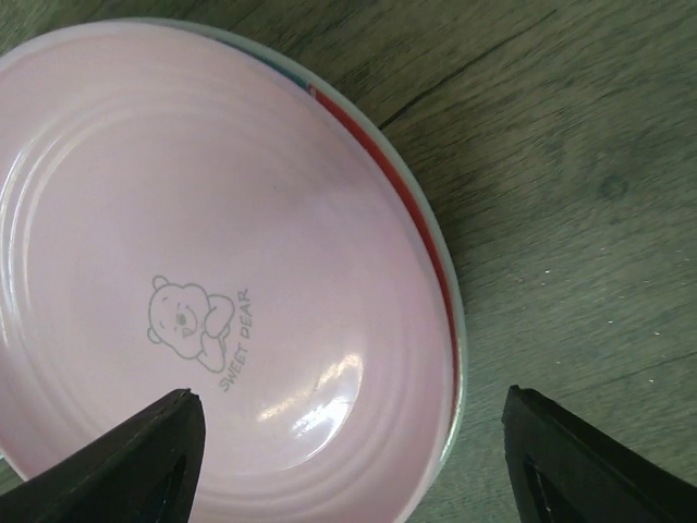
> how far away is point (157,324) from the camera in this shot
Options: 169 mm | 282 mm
169 mm
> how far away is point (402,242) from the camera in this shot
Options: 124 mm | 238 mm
124 mm
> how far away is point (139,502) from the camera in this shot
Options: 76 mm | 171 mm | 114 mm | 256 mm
76 mm
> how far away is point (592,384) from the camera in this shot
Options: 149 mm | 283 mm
149 mm
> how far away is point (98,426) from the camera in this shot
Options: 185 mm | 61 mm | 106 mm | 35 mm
185 mm
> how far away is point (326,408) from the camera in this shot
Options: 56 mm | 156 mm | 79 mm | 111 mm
156 mm
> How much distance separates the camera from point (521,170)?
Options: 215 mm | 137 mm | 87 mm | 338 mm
137 mm
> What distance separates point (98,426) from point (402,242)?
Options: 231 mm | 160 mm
160 mm
